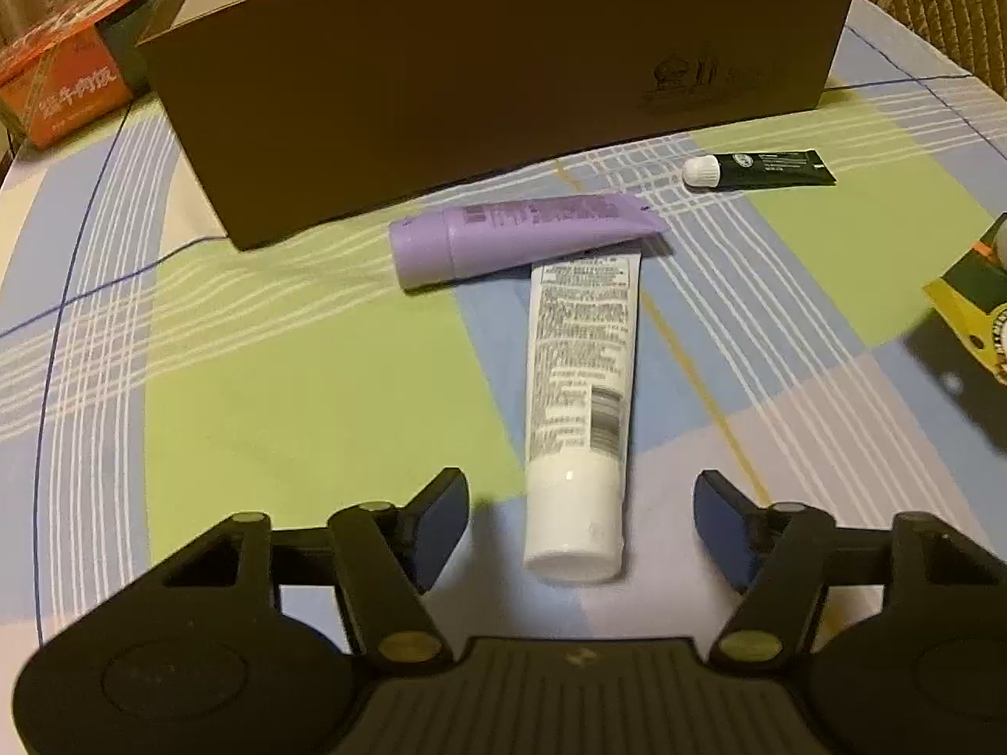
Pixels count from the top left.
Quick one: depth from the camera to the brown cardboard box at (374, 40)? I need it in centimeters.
19.2 cm.
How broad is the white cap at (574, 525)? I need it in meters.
0.027 m.
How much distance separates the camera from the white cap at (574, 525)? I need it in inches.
5.9 in.
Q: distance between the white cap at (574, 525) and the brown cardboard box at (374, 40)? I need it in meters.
0.186 m.
